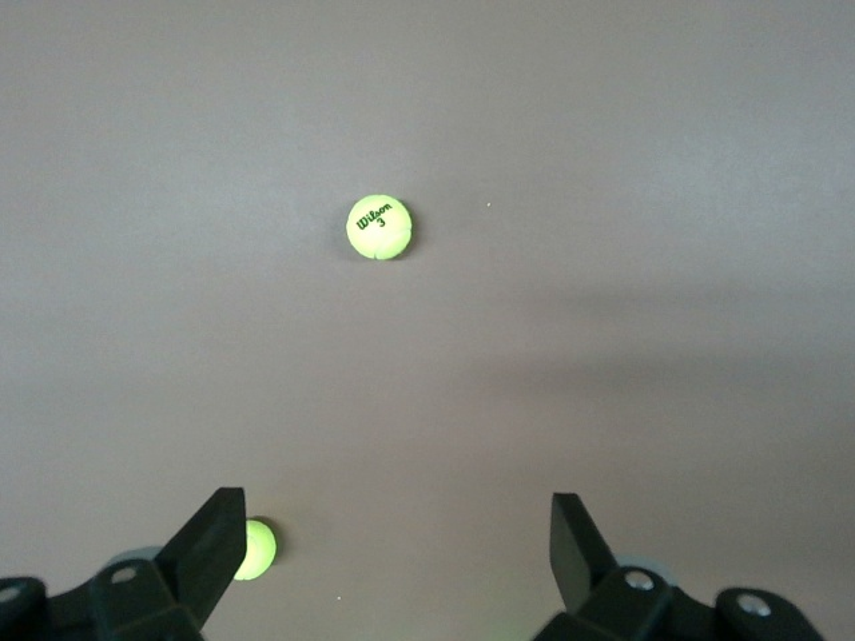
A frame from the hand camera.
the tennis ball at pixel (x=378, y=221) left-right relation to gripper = left
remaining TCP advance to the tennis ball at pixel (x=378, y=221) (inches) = 14.8
